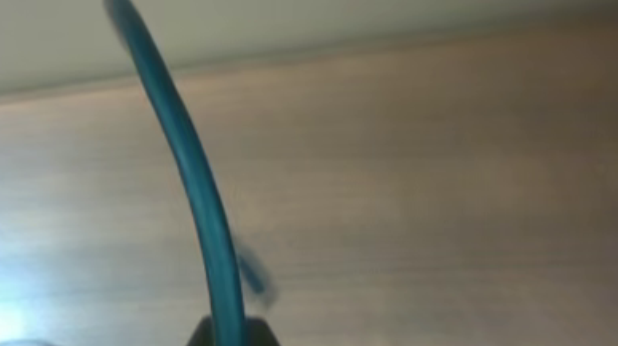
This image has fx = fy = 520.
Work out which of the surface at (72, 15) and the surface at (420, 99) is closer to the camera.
the surface at (72, 15)
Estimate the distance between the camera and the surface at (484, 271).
47.5 centimeters
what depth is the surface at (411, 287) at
47.0 centimeters
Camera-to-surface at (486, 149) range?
51.9 centimeters
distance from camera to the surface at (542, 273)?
47.5 centimeters
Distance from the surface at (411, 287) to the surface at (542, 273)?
11.0 centimeters
